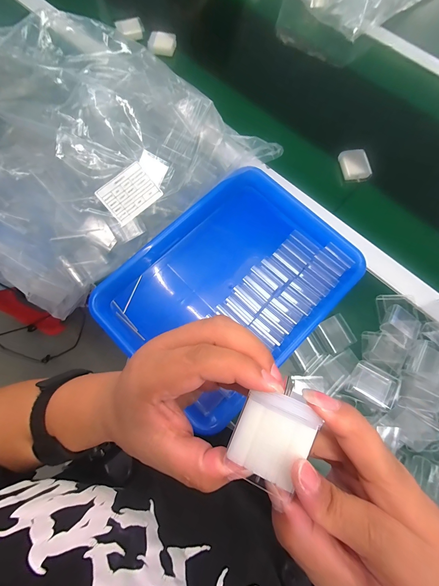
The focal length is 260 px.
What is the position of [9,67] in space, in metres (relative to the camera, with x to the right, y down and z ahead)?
(-0.392, -0.420, 0.485)

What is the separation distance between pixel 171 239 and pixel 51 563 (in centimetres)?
33.9

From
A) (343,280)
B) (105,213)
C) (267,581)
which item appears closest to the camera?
(267,581)

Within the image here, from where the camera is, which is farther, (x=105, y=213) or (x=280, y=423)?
(x=105, y=213)

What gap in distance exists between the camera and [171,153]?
34.9 centimetres

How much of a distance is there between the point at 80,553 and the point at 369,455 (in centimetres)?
19.6

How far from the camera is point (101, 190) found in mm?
315

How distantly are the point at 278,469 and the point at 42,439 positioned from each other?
0.212m

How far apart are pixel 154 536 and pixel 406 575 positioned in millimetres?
185

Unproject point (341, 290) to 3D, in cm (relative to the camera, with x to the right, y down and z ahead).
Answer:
(17.0, -0.3, 36.0)

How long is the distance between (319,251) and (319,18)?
0.571 m

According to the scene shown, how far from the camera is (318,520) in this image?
0.123 m

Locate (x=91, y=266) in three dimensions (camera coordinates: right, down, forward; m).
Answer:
(-0.188, -0.038, 0.383)

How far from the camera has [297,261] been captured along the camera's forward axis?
34.8 centimetres

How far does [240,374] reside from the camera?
14.0 centimetres

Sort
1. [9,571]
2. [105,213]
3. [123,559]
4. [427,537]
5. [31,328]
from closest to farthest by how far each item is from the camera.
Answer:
[427,537] < [9,571] < [123,559] < [105,213] < [31,328]

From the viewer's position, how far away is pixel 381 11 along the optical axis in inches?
21.09

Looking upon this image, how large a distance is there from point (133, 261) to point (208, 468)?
0.949 ft

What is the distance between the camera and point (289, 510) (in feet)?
0.444

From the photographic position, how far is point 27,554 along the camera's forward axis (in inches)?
6.35

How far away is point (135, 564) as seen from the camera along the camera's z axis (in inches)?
7.20

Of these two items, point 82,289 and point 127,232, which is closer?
point 127,232

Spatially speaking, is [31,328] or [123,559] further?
[31,328]
